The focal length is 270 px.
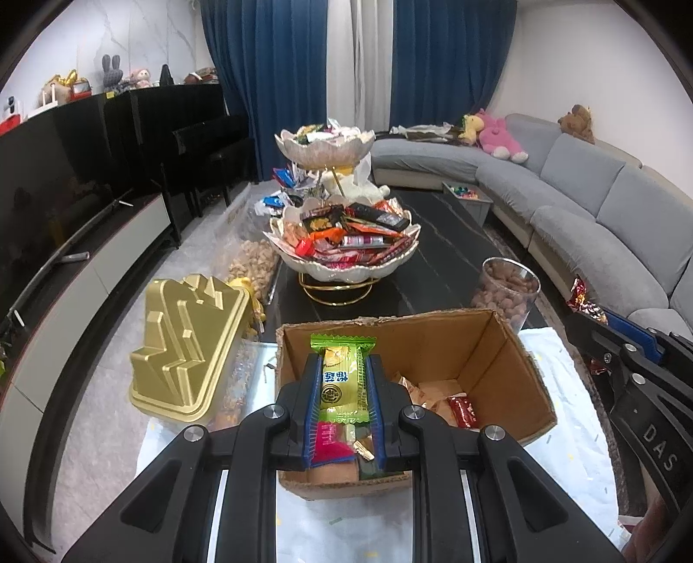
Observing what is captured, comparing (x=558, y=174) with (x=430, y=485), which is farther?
(x=558, y=174)

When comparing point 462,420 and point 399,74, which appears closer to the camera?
point 462,420

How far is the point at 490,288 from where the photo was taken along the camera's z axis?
0.32 m

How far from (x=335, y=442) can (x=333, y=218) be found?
0.41 meters

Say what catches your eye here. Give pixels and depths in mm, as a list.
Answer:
- cardboard box [416,347]: 283 mm
- green packet [342,381]: 110 mm

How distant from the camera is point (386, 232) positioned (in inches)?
17.19

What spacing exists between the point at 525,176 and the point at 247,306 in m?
1.83

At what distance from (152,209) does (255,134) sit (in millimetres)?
1399

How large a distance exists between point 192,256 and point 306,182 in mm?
992

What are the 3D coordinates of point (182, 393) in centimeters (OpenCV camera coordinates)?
(-16.6, 10.2, 22.4)

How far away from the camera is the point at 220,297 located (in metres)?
0.31

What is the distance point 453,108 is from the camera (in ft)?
6.31

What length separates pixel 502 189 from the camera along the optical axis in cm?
125.0

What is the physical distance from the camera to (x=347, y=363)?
4.51 inches

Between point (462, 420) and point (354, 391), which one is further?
point (462, 420)

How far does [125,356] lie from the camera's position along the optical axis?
838 millimetres

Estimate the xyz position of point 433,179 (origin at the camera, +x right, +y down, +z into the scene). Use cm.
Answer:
(62.0, -79.0, 164.8)

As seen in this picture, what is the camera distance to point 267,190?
215.0cm
